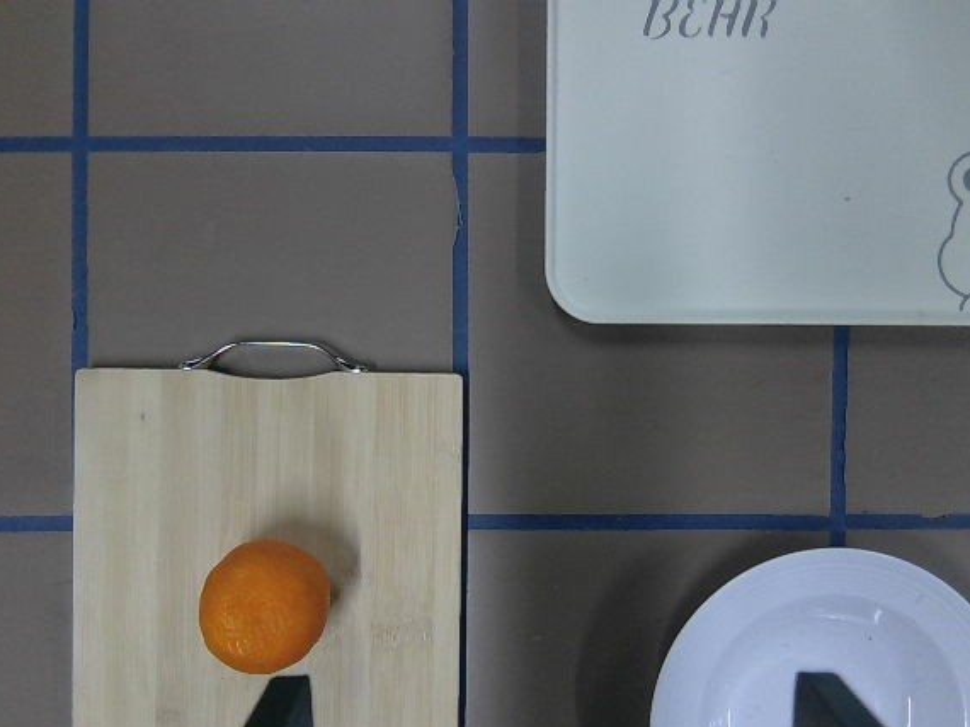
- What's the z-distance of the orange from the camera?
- 42.4 centimetres.
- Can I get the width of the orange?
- 7.0 centimetres.
